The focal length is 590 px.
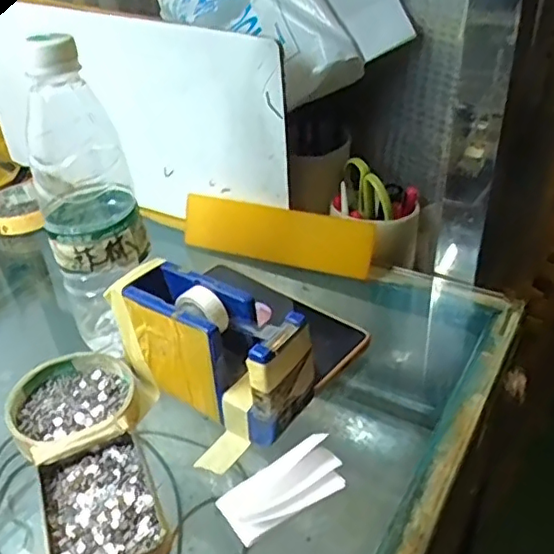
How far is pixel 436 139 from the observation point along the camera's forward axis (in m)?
0.545

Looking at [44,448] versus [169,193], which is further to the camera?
[169,193]

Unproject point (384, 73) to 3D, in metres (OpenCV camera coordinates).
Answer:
(0.103, -0.195, 0.569)

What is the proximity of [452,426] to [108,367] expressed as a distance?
24.3 cm

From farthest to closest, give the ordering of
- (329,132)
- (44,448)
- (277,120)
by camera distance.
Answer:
(329,132) → (277,120) → (44,448)

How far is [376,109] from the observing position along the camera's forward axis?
60.1 cm

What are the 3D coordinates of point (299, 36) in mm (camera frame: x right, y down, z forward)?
(19, -204, 504)

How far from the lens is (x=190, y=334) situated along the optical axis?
359mm

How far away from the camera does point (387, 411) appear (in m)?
0.618

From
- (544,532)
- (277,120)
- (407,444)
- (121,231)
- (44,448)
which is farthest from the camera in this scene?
(544,532)

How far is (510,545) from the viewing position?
3.569ft

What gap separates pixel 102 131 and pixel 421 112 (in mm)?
295

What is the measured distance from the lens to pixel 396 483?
55.4cm

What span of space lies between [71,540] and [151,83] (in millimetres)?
403

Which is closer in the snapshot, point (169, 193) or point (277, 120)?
point (277, 120)

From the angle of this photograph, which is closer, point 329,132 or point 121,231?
point 121,231

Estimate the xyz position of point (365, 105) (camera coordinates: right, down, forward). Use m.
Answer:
(0.091, -0.176, 0.609)

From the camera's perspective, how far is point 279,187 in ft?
1.764

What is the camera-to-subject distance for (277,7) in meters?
0.505

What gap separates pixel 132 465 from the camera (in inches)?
14.13

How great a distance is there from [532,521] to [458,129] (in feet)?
3.198

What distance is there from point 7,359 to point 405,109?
54.9 centimetres

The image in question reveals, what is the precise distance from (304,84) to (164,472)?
384 millimetres
